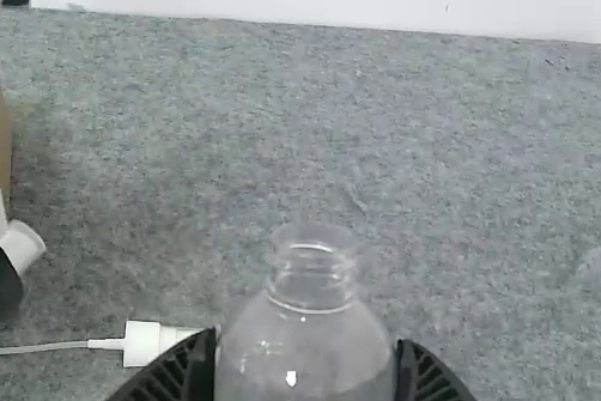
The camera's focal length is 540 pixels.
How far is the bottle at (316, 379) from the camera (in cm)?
12.4
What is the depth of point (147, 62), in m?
0.416
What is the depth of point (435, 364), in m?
0.117
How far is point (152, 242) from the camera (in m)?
0.324
